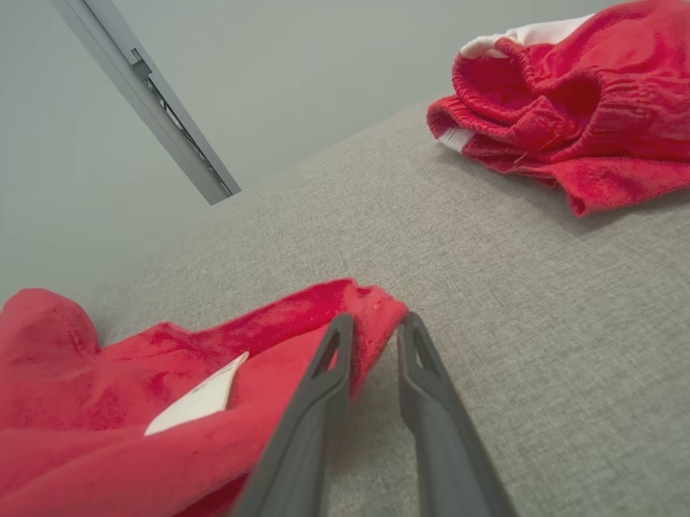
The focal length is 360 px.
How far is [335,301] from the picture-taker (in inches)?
5.59

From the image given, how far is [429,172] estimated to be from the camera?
0.227 m

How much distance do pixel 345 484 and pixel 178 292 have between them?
0.574 ft

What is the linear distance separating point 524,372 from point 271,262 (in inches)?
5.94

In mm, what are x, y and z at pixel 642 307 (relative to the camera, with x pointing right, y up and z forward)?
(98, -16, 112)

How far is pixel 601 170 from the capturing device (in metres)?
0.139

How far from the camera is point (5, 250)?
27.04 inches

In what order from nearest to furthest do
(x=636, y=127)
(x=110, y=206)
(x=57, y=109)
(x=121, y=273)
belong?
(x=636, y=127) < (x=121, y=273) < (x=57, y=109) < (x=110, y=206)

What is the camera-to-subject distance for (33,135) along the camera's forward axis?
1.973 feet

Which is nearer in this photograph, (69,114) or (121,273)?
(121,273)

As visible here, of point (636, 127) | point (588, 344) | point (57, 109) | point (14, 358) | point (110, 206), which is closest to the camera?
point (588, 344)

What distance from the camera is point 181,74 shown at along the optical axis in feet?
1.940

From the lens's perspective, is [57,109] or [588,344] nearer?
[588,344]

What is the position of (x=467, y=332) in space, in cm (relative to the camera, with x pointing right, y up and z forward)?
(4.5, -2.7, 13.0)

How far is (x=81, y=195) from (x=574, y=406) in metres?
0.784

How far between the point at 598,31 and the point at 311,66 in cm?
48.7

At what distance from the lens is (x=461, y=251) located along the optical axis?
163 millimetres

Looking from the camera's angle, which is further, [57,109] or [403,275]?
[57,109]

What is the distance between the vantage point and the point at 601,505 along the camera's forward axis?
8.1 cm

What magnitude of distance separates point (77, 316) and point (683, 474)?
28.5 centimetres

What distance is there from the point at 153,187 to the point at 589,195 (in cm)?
69.9

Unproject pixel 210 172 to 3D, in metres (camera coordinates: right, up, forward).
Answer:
(-0.244, 0.154, 0.687)

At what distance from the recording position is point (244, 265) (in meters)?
0.229
